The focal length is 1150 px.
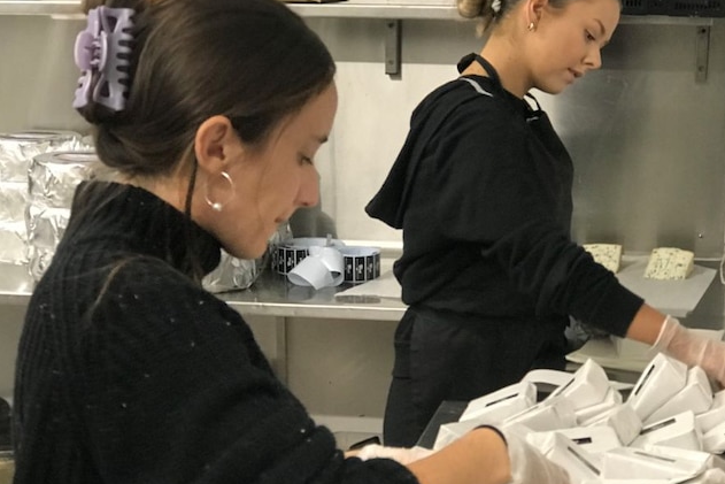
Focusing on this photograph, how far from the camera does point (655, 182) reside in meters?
2.53

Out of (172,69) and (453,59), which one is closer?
(172,69)

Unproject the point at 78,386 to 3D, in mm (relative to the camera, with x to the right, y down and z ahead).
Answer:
(-197, 101, 807)

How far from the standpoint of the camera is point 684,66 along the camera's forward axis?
248cm

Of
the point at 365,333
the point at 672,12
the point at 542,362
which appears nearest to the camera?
the point at 542,362

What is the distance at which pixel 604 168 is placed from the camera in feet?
8.34

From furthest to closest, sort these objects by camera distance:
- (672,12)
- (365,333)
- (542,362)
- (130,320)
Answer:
(365,333)
(672,12)
(542,362)
(130,320)

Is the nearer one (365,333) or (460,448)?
(460,448)

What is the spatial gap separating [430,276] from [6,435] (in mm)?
1313

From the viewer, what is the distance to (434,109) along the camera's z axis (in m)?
1.66

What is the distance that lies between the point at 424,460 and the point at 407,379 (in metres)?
0.85

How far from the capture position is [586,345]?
1742 mm

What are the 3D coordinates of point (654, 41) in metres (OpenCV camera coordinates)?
(0.64, -0.44, 2.49)

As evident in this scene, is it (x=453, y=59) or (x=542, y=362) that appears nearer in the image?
(x=542, y=362)

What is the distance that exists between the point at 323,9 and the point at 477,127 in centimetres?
89

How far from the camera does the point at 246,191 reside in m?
0.91

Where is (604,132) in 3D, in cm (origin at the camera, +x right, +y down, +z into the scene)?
(54, -24, 253)

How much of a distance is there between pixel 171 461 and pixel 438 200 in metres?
0.89

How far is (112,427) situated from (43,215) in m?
1.68

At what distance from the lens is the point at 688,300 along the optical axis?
2.16 m

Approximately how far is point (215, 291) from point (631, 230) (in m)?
0.93

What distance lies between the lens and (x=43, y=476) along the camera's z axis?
84 centimetres

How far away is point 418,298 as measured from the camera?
172 cm
